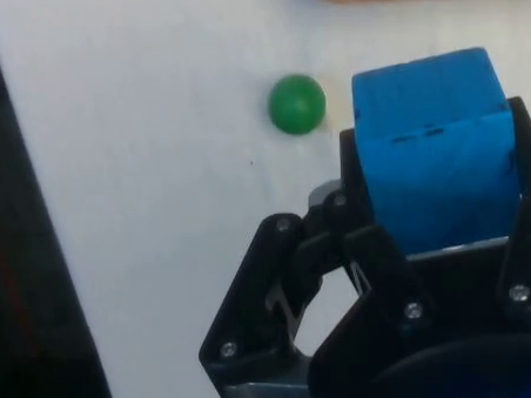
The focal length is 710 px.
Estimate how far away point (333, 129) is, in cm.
55.8
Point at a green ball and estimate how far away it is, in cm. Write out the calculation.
Position in the image: (297, 98)
Endpoints: (296, 75), (296, 134)
Size in the image = 134 - 75 = 59 px
Physical size: about 4.2 cm
Depth = focal length * physical size / size in the image = 710 * 4.2 / 59 = 50.5 cm
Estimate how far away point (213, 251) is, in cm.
61.9
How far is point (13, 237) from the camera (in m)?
1.511
